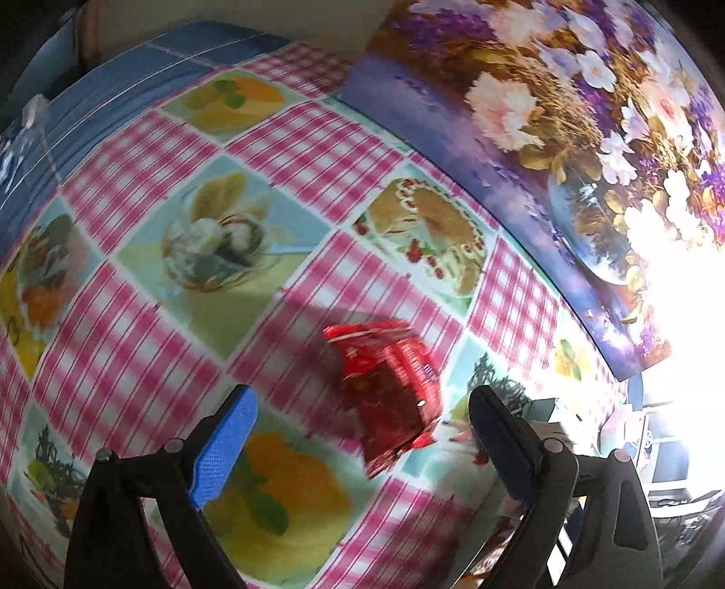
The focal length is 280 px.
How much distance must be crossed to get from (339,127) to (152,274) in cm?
21.3

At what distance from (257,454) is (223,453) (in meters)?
0.076

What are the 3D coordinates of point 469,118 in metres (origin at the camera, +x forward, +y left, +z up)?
(0.208, -0.106, 0.188)

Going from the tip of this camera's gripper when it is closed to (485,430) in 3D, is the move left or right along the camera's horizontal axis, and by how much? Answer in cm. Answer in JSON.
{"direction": "right", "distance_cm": 4.7}

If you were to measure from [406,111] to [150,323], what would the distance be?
0.958 ft

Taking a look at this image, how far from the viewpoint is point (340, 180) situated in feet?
0.691

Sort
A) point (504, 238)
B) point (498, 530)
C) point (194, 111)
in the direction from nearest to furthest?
1. point (498, 530)
2. point (194, 111)
3. point (504, 238)

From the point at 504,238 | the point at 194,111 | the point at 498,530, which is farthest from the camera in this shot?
the point at 504,238

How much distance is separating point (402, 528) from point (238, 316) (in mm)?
184

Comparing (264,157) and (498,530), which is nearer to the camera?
(498,530)

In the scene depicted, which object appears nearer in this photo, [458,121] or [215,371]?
[215,371]

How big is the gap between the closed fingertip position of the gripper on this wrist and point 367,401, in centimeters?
1.6

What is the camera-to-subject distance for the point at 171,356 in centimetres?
13.7

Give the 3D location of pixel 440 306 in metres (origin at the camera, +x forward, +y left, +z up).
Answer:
(0.209, -0.061, 0.003)

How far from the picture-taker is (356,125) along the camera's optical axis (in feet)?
0.787

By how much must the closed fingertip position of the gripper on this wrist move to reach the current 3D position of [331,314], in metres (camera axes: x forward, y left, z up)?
(0.049, 0.019, 0.033)

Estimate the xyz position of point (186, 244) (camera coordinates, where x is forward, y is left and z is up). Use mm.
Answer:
(156, 118, 45)

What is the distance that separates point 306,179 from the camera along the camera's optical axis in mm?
200

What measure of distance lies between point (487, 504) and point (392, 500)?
0.293ft

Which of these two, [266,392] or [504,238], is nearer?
[266,392]

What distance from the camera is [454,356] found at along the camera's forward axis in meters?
0.203

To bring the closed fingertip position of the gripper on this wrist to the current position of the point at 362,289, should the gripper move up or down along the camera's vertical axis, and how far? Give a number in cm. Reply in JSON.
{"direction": "up", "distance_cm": 5.0}

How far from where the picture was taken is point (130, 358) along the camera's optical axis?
126mm

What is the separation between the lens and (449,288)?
217mm

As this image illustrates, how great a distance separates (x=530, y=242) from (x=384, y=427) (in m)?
0.262

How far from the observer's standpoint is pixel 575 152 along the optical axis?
0.176 m

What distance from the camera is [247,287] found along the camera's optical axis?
0.165m
